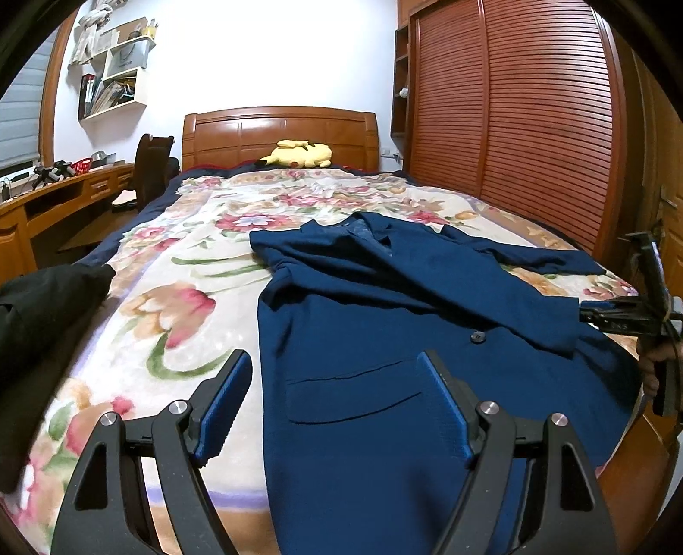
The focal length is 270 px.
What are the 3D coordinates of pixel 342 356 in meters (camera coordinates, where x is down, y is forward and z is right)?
(0.074, 0.241, 0.001)

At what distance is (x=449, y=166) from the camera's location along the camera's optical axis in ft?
4.170

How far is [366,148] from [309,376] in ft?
6.223

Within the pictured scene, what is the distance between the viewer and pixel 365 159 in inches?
71.38

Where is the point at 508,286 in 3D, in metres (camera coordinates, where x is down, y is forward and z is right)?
(0.013, 0.378, 0.276)

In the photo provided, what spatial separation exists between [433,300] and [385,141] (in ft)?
6.383

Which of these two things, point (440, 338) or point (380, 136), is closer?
point (440, 338)

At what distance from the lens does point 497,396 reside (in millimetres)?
186

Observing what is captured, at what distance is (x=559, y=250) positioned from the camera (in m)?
0.525

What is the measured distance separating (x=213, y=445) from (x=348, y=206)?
832 millimetres

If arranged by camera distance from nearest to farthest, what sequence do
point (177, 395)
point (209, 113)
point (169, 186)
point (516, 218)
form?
point (177, 395) → point (516, 218) → point (169, 186) → point (209, 113)

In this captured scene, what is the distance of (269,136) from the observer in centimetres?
156.5

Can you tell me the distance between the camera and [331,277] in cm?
35.7

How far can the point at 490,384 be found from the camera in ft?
0.657

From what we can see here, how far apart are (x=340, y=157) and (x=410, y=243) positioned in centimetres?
144.6

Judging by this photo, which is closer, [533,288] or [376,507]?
[376,507]

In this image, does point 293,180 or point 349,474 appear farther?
point 293,180

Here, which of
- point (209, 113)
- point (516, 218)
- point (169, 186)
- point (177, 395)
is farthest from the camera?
point (209, 113)

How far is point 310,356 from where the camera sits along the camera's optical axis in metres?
0.237

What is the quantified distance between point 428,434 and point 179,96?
216.0 centimetres

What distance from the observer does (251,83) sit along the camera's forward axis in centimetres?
142.9

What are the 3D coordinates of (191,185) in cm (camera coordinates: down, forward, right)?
(-50.1, 120.6, -79.5)

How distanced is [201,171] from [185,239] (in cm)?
112.6
